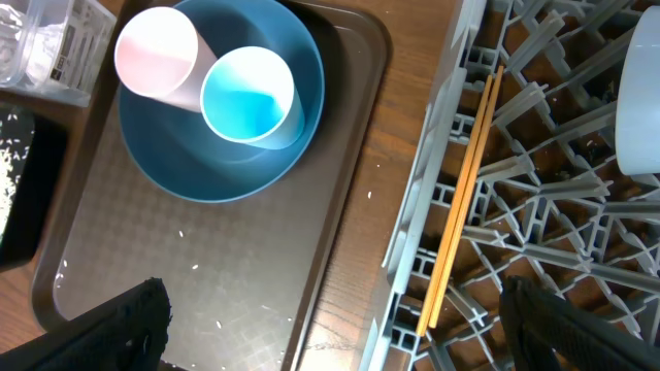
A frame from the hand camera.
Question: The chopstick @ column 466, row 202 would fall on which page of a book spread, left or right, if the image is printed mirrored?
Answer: left

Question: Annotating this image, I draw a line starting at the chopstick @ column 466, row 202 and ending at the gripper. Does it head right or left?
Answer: left

